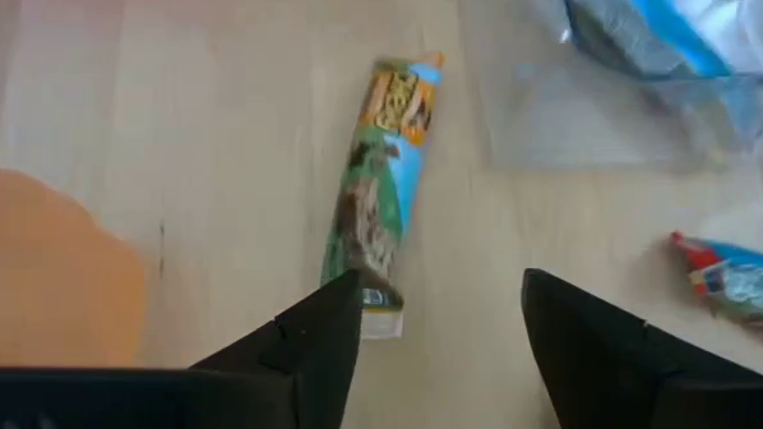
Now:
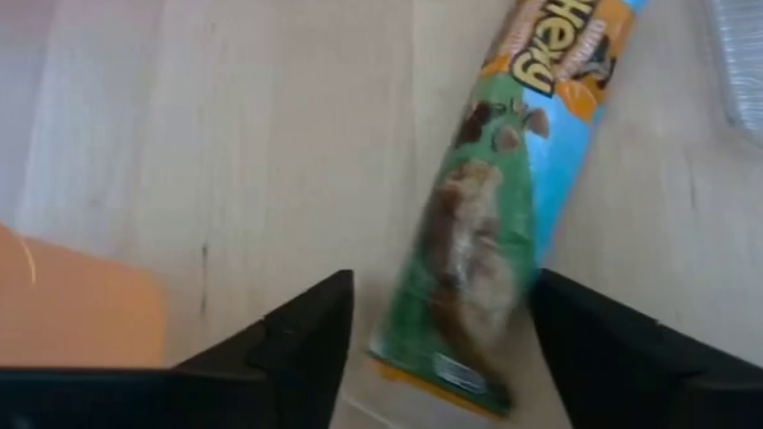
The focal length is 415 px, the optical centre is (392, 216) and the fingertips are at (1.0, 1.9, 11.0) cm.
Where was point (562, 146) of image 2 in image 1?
[408, 164]
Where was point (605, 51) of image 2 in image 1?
[424, 109]
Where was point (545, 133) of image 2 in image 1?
[398, 157]
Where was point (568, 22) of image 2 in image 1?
[402, 94]
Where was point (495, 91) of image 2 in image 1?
[368, 135]
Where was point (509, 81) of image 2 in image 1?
[375, 129]
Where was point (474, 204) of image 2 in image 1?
[365, 201]
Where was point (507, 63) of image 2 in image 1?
[372, 118]
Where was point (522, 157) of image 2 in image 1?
[387, 172]
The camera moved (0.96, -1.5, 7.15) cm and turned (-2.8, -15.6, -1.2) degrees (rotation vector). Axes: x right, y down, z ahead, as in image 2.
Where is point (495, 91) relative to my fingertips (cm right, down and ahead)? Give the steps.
Match in image 1: (368, 135)
Lens distortion: small, but the point shifts too little to triangulate reliably
Depth by eye ≈ 10.2 cm
Right of the camera = (x - centre x) * depth / focal length = (495 - 392) * 10.2 / 415 = 2.5 cm
Down from the camera = (y - centre y) * depth / focal length = (91 - 216) * 10.2 / 415 = -3.1 cm
From the fingertips = (right, down, depth) - fingertips = (2.5, -3.1, 10.2) - (1.0, 1.9, 11.0) = (1.5, -5.0, -0.8) cm
Would the fingertips close on that exact spot? no
